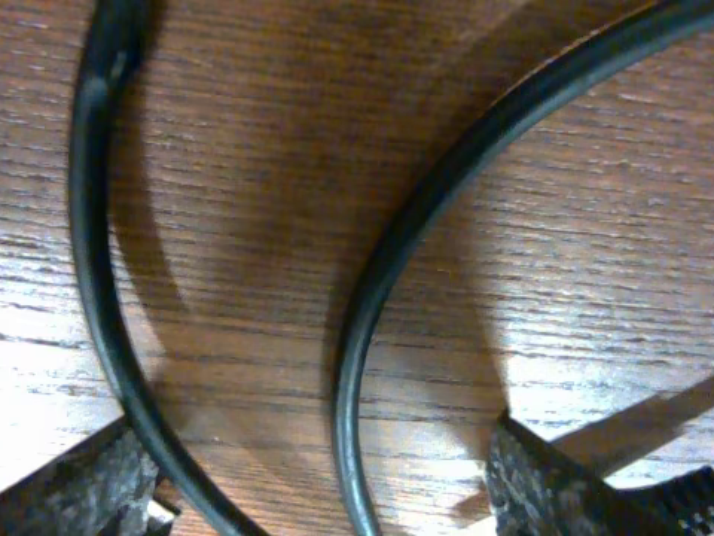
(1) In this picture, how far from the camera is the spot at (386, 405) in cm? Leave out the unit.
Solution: 9.7
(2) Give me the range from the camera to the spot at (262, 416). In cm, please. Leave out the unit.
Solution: 9.7
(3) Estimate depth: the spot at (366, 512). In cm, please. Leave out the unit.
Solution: 10.3
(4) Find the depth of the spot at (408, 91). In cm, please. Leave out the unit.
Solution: 7.2
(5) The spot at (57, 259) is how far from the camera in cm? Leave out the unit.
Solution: 8.1
